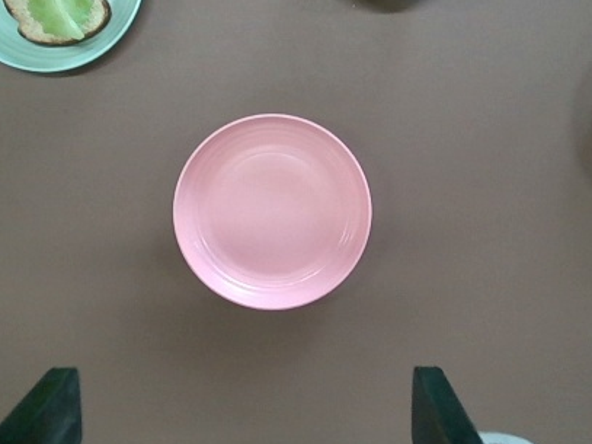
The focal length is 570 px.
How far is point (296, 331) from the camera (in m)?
0.60
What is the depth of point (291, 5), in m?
0.57
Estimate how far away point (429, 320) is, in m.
0.60
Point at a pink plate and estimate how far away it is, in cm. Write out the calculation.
Pixel: (271, 207)
Opposite edges: (173, 212), (370, 212)
Span in pixels = 370 - 173 = 197 px
True span ≈ 19.6 cm
Distance = focal length · true span / span in pixels = 570 · 19.6 / 197 = 56.7 cm
